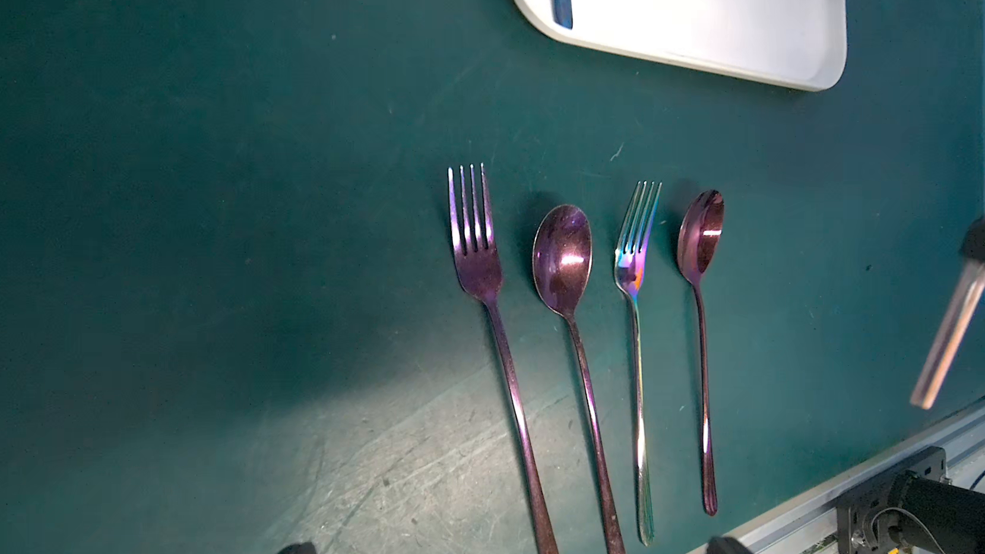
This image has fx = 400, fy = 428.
> Move the jaws to point at the white tray at (x=731, y=4): how far each way? Answer in mm. A rough figure will do.
150 millimetres to the right; 138 millimetres up
> Would the white tray at (x=731, y=4) remain out ahead of the end effector after it moves 550 millimetres forward?
No
> What forward distance along the approach axis separates the fingertips from the purple fork at (x=474, y=247)? Answer in mm. A rough figure will do.
129 millimetres
> Looking through the gripper camera, what's the vertical distance between the gripper's aim line and the purple fork at (x=474, y=247)? Answer in mm. A rough figure will do.
22 millimetres up
> How much do the fingers need to go left or right to get in line with the purple fork at (x=474, y=247)? Answer in mm. A rough figure will do.
20 millimetres to the left
